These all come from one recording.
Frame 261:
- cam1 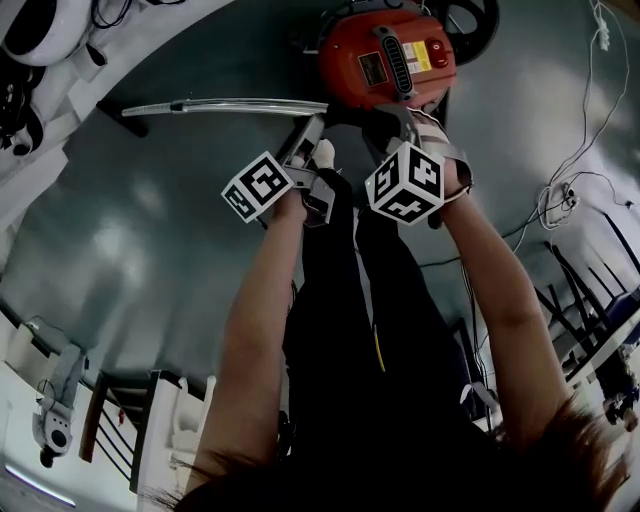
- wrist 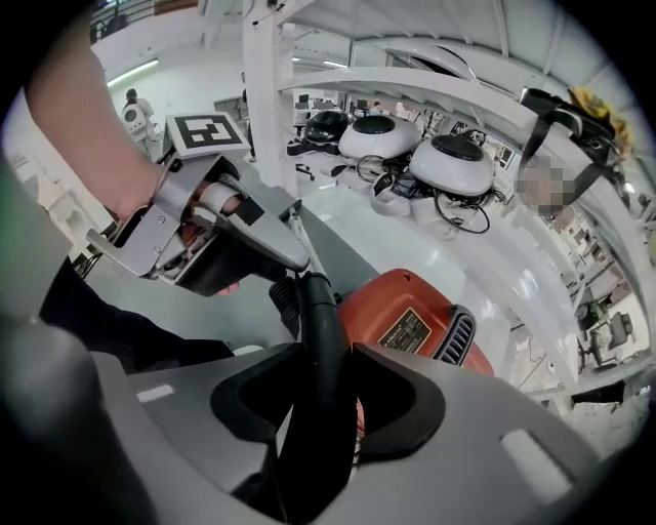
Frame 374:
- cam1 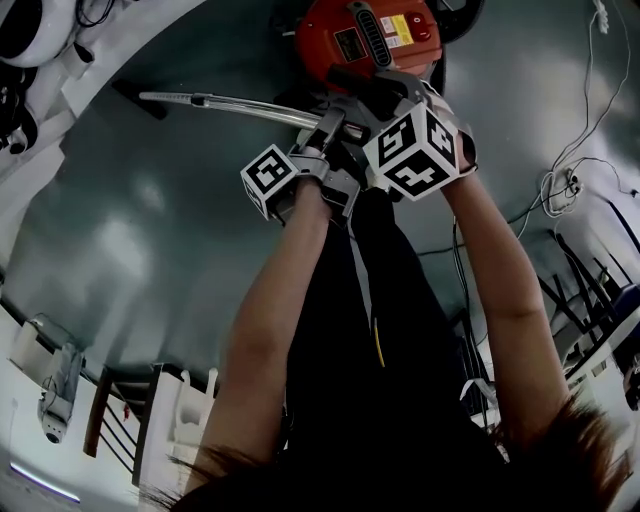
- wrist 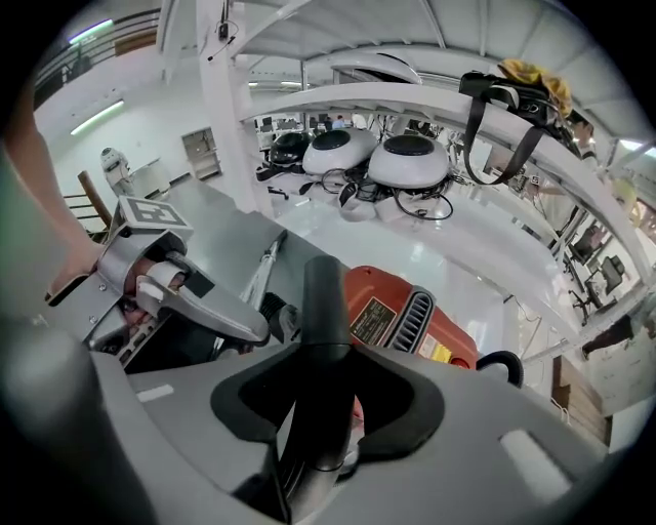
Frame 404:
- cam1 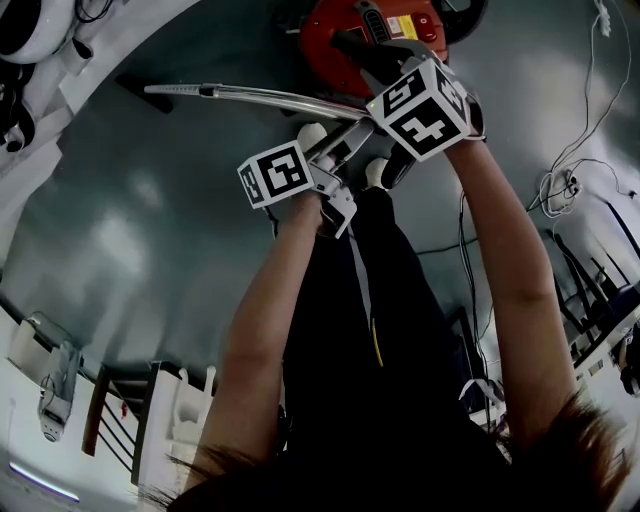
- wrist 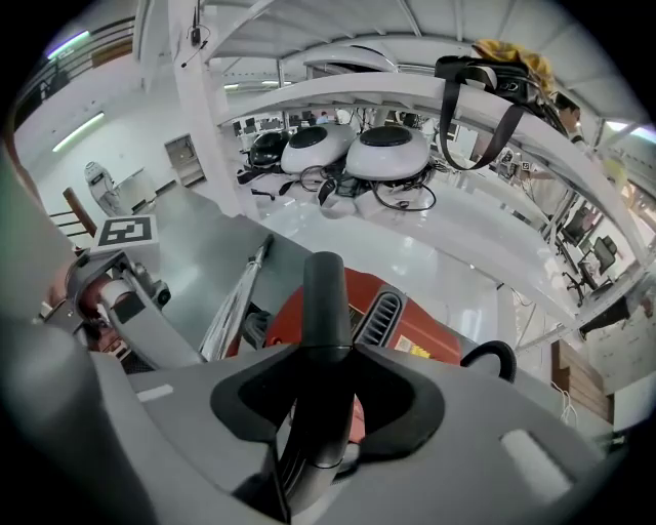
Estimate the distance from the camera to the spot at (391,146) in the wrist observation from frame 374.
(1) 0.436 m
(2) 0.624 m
1
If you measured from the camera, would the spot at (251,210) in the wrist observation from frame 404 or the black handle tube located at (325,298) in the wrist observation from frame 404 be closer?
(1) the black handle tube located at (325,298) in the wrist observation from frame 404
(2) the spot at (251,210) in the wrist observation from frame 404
1
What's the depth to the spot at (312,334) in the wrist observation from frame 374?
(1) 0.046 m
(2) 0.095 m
2
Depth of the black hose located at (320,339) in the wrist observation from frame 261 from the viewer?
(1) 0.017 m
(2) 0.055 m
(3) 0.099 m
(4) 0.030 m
3
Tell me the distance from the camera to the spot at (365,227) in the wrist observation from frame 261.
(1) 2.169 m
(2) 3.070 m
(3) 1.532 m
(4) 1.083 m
4
